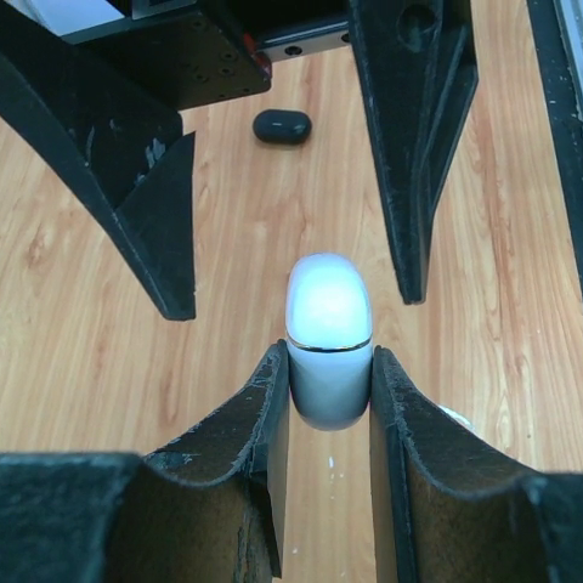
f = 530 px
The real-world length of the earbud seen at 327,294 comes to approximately 5 centimeters.
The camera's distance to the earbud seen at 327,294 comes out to 13 centimeters.
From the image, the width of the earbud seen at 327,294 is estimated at 2 centimeters.
